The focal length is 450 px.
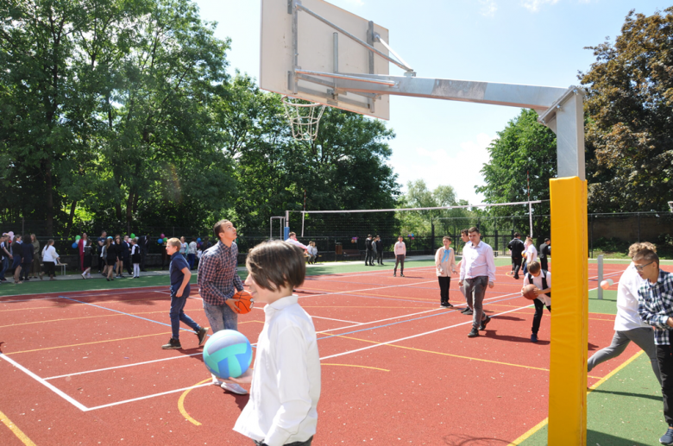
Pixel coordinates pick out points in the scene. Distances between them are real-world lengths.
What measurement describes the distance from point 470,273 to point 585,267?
5367 millimetres

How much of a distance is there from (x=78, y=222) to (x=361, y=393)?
86.4 feet

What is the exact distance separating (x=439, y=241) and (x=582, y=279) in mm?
38266

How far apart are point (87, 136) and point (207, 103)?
28.3 ft

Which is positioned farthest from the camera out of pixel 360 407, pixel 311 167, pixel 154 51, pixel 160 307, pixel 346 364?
pixel 311 167

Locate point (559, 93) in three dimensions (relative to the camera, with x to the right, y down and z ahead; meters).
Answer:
(1.92, -1.12, 3.92)

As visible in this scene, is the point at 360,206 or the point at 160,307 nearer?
the point at 160,307

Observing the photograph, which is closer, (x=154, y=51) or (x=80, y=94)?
(x=80, y=94)

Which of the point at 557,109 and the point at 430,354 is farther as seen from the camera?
the point at 430,354

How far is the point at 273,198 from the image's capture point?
40.8m

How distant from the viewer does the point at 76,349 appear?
7.61 metres

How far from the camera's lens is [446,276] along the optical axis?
463 inches

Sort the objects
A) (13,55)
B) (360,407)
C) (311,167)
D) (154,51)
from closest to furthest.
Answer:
1. (360,407)
2. (13,55)
3. (154,51)
4. (311,167)

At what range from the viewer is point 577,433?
3547 mm

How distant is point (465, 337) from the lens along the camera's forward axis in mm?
8516

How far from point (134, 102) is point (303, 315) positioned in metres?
28.6

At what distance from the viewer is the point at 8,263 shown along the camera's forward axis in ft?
63.5

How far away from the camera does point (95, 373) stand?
6289mm

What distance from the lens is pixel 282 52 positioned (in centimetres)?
598

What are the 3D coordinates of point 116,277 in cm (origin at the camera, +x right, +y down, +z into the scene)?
(-1011, 250, 2095)

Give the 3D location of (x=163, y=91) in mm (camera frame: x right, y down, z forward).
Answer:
(-10765, -8161, 28312)

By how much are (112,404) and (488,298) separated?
11561mm

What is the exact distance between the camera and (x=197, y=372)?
251 inches
